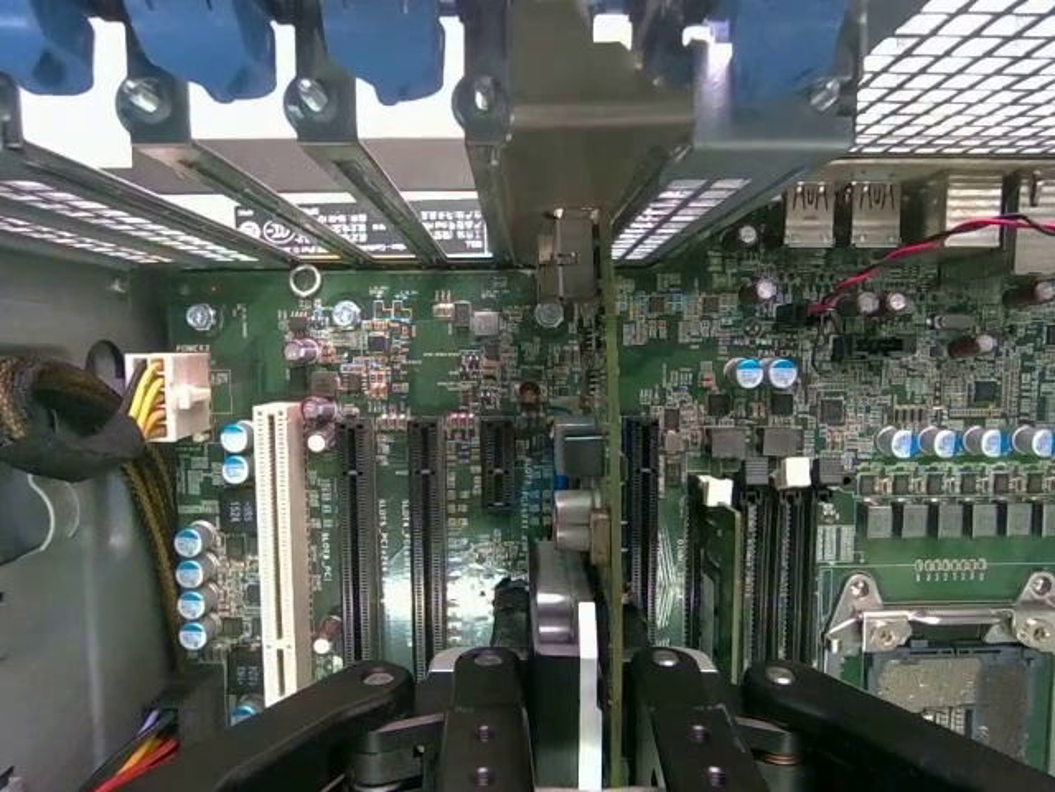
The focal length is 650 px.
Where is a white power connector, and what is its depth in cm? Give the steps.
Location: (188, 395)
Endpoints: (166, 353), (171, 440)
Size in pixels = sqrt((171 - 166)^2 + (440 - 353)^2) = 87 px
True size ≈ 2.2 cm
Depth = focal length * true size / size in pixels = 650 * 2.2 / 87 = 16.4 cm
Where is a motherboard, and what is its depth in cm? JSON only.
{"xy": [836, 504], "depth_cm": 19.2}
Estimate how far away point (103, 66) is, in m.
0.07
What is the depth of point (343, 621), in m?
0.19
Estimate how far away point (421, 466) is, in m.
0.19
